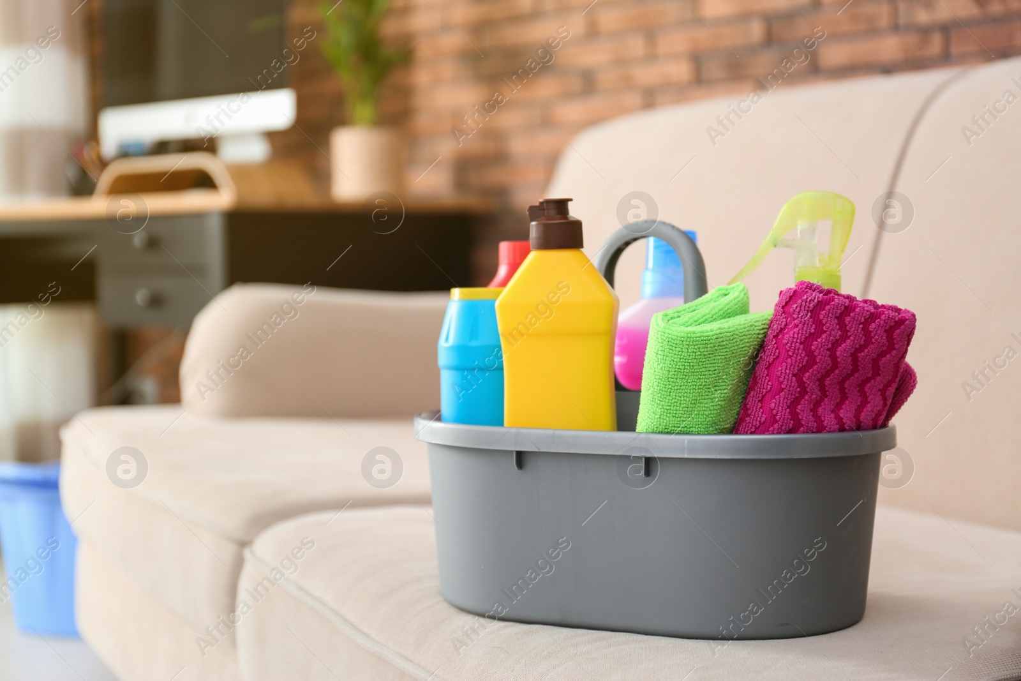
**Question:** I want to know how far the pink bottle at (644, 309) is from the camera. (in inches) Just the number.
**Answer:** 48.6

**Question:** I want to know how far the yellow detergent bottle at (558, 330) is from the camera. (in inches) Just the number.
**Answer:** 44.2

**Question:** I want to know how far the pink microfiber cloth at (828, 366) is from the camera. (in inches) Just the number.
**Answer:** 41.8

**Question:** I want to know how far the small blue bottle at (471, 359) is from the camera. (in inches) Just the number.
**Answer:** 46.0

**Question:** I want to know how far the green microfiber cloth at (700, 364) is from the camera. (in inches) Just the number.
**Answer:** 42.2

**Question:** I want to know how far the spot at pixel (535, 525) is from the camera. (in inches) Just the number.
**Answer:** 44.3

